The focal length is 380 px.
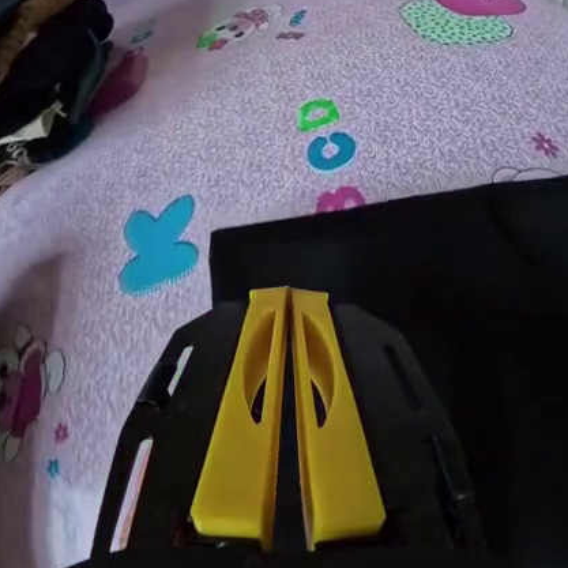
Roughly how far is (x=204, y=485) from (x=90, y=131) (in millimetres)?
434

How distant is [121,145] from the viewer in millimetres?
355

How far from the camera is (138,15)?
551mm

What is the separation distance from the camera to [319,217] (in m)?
0.250

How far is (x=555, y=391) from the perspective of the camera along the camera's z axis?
162 mm

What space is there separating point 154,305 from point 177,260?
35 mm

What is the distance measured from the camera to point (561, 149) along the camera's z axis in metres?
0.224

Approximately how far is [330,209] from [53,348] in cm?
22.4

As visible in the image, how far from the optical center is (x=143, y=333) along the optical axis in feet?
0.795

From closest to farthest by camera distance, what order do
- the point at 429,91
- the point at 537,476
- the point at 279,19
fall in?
the point at 537,476, the point at 429,91, the point at 279,19

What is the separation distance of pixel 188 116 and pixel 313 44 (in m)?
0.150

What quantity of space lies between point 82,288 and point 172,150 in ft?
0.467

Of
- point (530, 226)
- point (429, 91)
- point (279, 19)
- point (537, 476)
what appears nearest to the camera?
point (537, 476)

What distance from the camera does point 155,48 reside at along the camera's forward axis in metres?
0.453

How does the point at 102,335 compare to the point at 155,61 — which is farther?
the point at 155,61

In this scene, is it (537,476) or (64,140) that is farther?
(64,140)

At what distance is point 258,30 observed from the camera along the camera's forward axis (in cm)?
40.3

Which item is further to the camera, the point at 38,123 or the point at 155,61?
the point at 155,61

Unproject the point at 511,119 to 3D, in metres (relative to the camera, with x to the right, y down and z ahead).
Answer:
(0.172, -0.128, 0.247)

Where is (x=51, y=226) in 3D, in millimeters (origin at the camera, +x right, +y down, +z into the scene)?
(-221, -55, 326)

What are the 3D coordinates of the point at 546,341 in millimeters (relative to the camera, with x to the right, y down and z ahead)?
(141, 30, 175)

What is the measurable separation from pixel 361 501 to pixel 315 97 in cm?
31.8

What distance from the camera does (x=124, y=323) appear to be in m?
0.250
